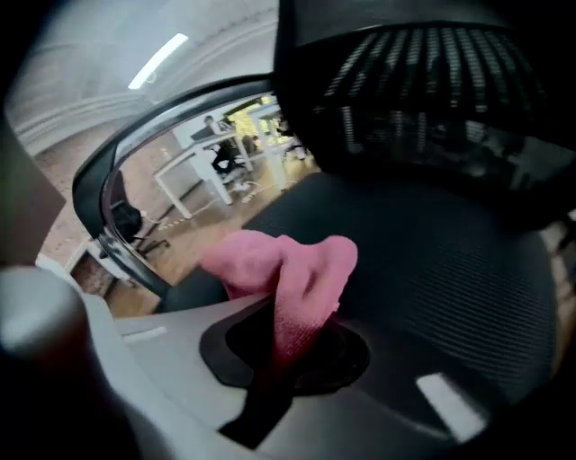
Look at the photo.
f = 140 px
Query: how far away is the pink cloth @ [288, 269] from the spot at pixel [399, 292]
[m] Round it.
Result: About 0.09 metres
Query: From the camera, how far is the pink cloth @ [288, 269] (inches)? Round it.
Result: About 4 inches
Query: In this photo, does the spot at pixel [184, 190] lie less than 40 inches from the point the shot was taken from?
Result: No
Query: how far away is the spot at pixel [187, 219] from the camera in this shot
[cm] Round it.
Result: About 156 centimetres
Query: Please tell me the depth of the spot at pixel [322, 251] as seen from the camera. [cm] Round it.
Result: About 10 centimetres
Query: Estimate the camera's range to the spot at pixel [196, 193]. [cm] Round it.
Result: About 245 centimetres
